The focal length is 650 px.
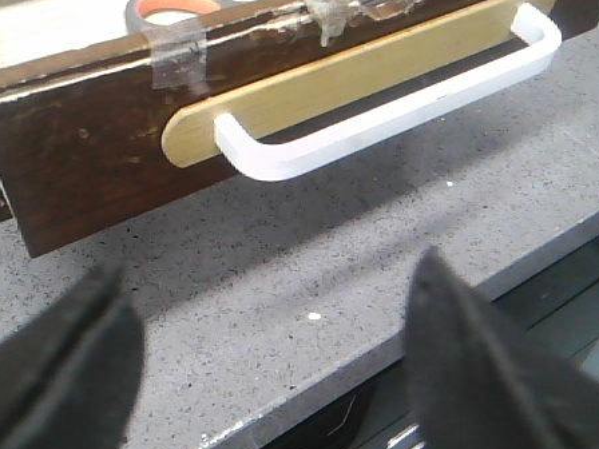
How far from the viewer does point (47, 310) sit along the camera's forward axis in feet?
0.318

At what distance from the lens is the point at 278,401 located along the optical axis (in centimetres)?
33.6

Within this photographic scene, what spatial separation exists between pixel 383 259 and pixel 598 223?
6.18 inches

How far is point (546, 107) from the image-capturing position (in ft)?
1.578

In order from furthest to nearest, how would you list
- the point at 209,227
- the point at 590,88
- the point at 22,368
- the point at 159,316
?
the point at 590,88
the point at 209,227
the point at 159,316
the point at 22,368

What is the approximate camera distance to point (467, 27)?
0.908 ft

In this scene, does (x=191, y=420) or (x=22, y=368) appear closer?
(x=22, y=368)

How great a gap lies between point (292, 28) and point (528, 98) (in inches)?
12.24

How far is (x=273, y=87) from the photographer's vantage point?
239 mm

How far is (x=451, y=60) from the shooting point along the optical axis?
28.5 cm

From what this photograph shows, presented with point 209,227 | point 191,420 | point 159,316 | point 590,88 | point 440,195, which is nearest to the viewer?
point 191,420

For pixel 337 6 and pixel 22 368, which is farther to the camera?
pixel 337 6

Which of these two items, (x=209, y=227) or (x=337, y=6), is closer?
(x=337, y=6)

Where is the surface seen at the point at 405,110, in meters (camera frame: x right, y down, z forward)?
(0.040, -0.043, 0.246)

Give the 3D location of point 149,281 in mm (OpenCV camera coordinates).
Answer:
(-85, 32, 371)

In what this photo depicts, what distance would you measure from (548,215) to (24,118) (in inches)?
12.84

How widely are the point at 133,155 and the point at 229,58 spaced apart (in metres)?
0.049

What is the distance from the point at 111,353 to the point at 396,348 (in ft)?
0.936

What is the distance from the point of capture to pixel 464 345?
10.2 cm

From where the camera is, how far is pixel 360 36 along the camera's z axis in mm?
249

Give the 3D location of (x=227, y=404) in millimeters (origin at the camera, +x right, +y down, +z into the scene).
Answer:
(-35, 87, 332)

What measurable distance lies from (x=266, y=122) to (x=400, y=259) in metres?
0.170

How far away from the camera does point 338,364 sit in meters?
0.349
